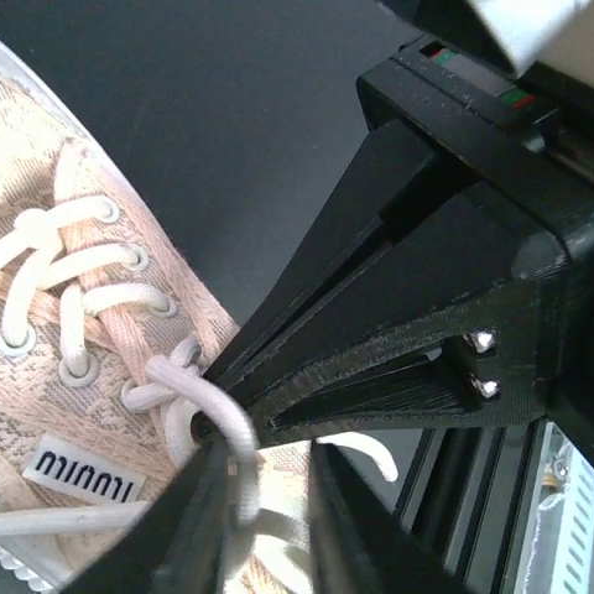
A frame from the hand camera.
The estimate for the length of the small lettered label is 0.9 in.
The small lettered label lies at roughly 4.2 in from the camera.
